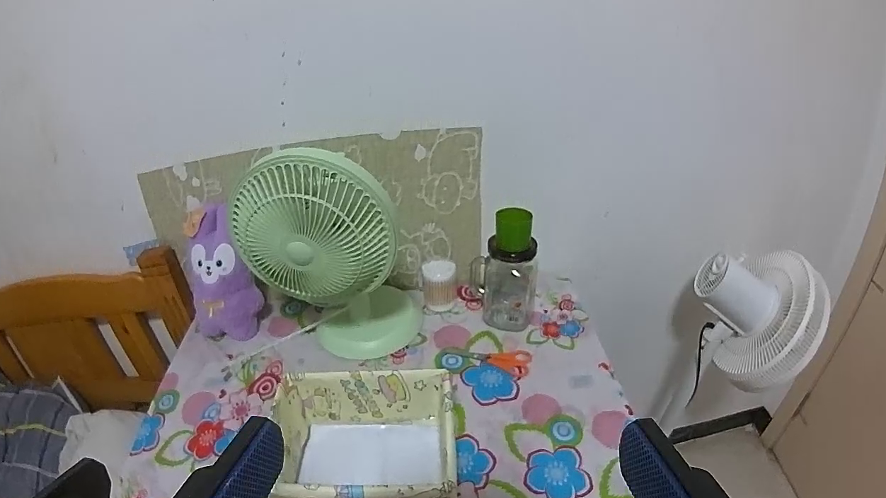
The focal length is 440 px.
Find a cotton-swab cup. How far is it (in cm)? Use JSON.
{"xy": [440, 286], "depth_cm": 69.6}
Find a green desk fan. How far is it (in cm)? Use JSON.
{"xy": [318, 242], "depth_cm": 47.1}
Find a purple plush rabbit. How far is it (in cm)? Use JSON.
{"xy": [221, 274], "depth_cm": 63.0}
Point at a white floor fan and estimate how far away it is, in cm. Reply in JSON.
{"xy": [766, 320], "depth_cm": 65.2}
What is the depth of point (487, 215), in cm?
72.3
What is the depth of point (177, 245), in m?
0.69
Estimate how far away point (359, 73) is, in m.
0.56
